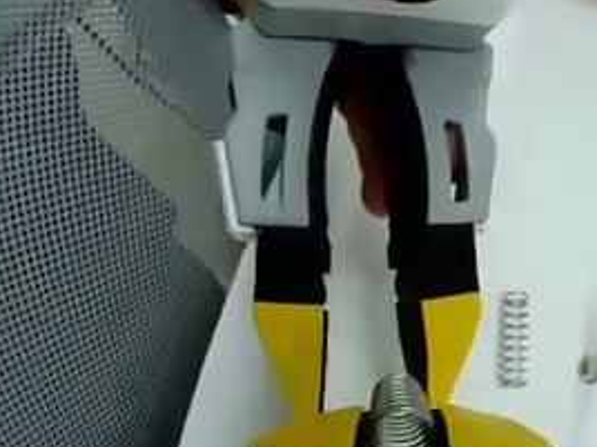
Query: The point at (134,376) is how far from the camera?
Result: 9.4in.
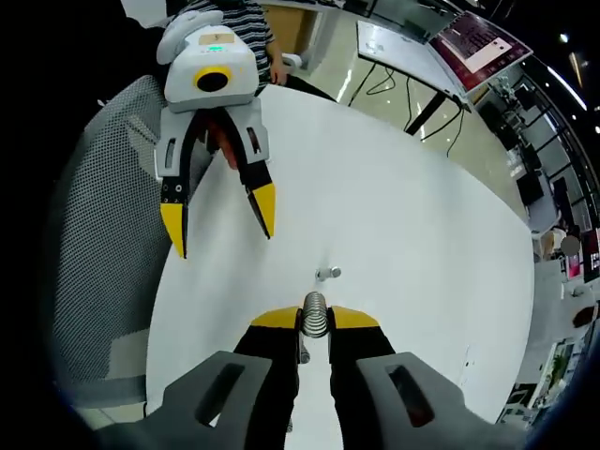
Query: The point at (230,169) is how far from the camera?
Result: 10.8in.
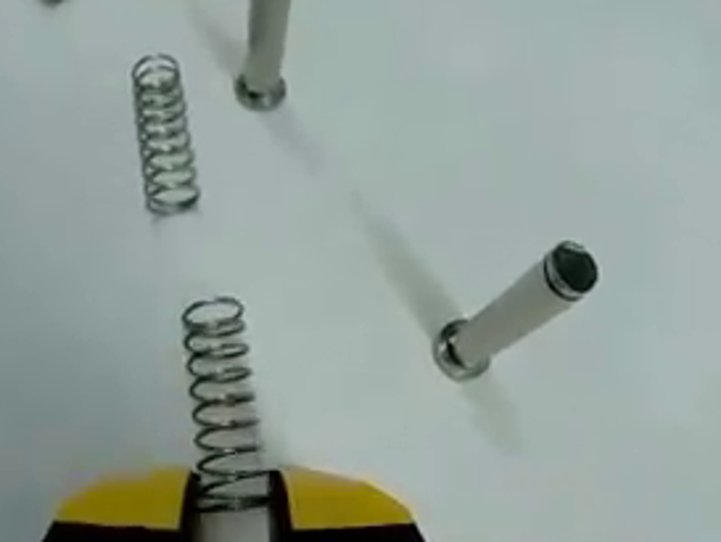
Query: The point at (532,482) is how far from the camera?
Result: 5.7in.
